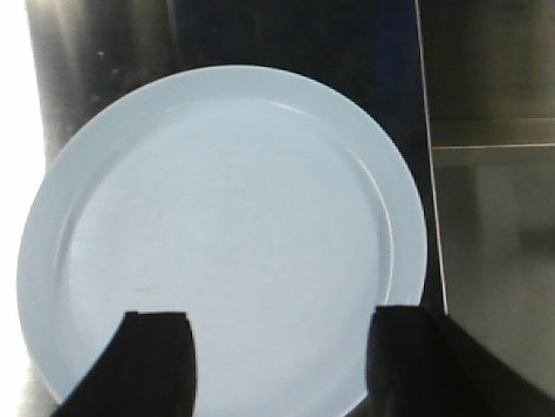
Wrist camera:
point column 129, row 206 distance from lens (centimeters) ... 29.5
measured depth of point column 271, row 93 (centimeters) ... 30.1
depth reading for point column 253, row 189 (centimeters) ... 29.1
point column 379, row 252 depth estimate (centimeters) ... 27.3
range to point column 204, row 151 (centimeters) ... 30.2
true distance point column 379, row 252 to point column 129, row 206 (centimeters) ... 12.6
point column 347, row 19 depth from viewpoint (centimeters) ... 32.9
